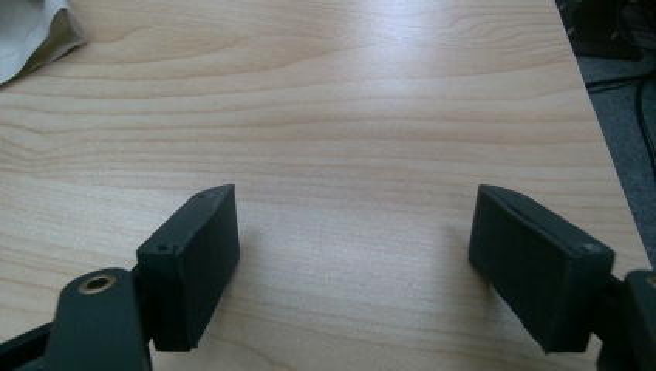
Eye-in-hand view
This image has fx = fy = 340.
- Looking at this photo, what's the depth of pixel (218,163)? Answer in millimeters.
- Roughly 122 mm from the viewpoint.
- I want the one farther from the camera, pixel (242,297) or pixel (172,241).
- My answer is pixel (242,297).
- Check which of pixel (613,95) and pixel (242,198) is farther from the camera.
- Pixel (613,95), it's more distant.
